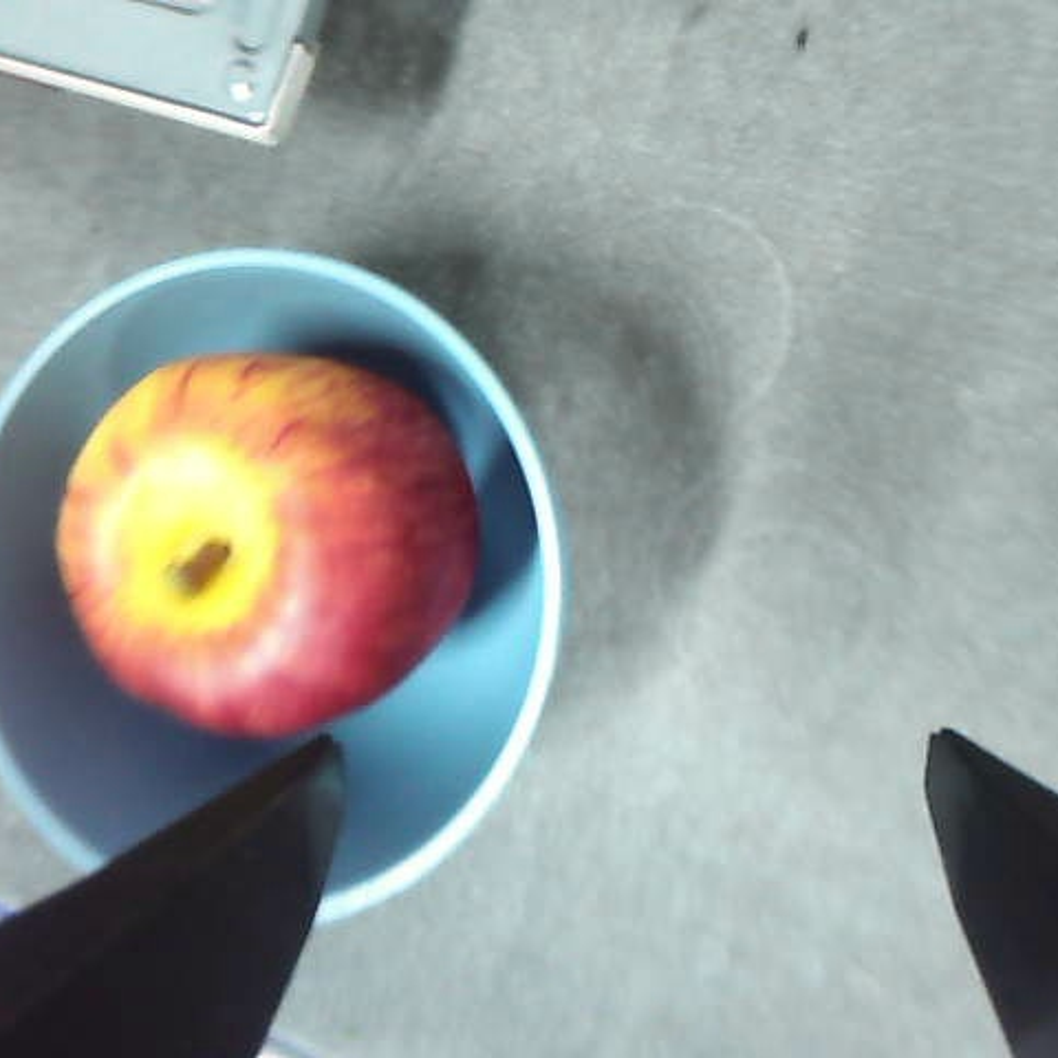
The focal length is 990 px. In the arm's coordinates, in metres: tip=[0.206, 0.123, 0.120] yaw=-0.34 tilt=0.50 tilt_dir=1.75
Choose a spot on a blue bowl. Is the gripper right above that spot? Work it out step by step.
Blue bowl: pixel (93, 761)
Where the gripper would land: (746, 687)
Error right in the image: about -0.122 m
Error up in the image: about -0.015 m
Image right, in the arm's axes = (cos(yaw), sin(yaw)) = (cos(-0.34), sin(-0.34)) = (0.943, -0.333)
Image up, in the arm's axes = (-sin(yaw), cos(yaw)) = (0.333, 0.943)
Move = error right * image right + error up * image up = -0.122 * (0.943, -0.333) + (-0.015) * (0.333, 0.943) = (-0.120, 0.026) m
Goal = tip + move = (0.206, 0.123) + (-0.120, 0.026) = (0.086, 0.149) m
Distance to move = sqrt((-0.120)^2 + 0.026^2) = 0.123 m
Lined up (within 0.02 m)? 0.123 >= 0.02, so no
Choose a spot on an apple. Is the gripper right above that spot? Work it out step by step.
Apple: pixel (270, 519)
Where the gripper would land: (746, 687)
Error right in the image: about -0.071 m
Error up in the image: about 0.032 m
Image right, in the arm's axes = (cos(yaw), sin(yaw)) = (cos(-0.34), sin(-0.34)) = (0.943, -0.333)
Image up, in the arm's axes = (-sin(yaw), cos(yaw)) = (0.333, 0.943)
Move = error right * image right + error up * image up = -0.071 * (0.943, -0.333) + 0.032 * (0.333, 0.943) = (-0.056, 0.054) m
Goal = tip + move = (0.206, 0.123) + (-0.056, 0.054) = (0.150, 0.177) m
Distance to move = sqrt((-0.056)^2 + 0.054^2) = 0.078 m
Lined up (within 0.02 m)? 0.078 >= 0.02, so no
